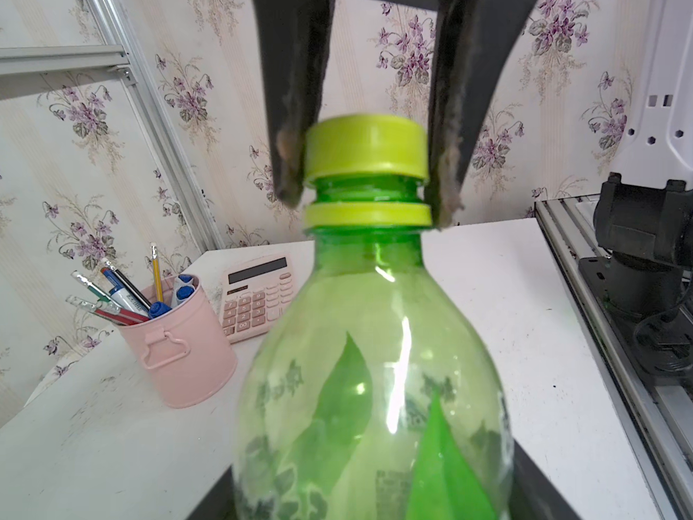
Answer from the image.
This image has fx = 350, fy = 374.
**Imagine looking back at the camera from the far side of the scene. Would the yellow-green cap seen at (366,150) be on your left or right compared to the pink pen cup seen at (180,344)?**
Left.

**Filling the blank in 'the yellow-green cap seen at (366,150) is to the ___ of the pink pen cup seen at (180,344)', which word makes it true, left or right?**
Right.

